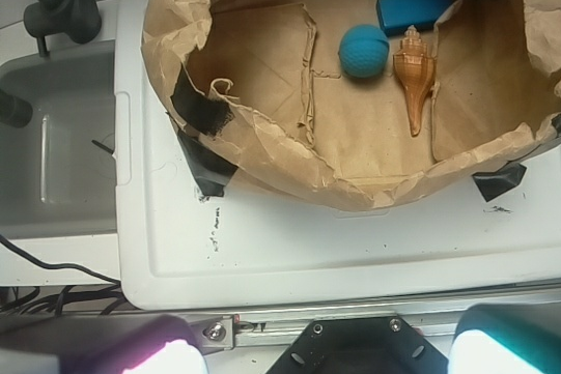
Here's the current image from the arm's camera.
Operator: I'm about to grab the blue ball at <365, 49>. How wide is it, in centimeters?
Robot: I'd estimate 3.9 centimeters.
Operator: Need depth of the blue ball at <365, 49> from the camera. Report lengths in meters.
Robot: Maybe 0.258 meters.
